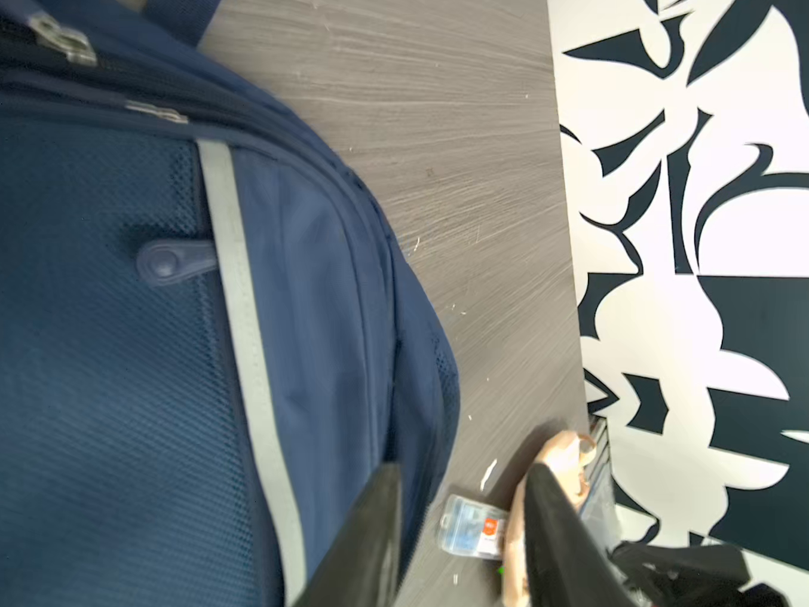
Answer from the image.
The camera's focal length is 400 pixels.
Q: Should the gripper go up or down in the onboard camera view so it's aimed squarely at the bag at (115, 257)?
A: up
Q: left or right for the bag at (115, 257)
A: left
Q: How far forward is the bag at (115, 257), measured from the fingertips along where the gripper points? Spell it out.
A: six centimetres
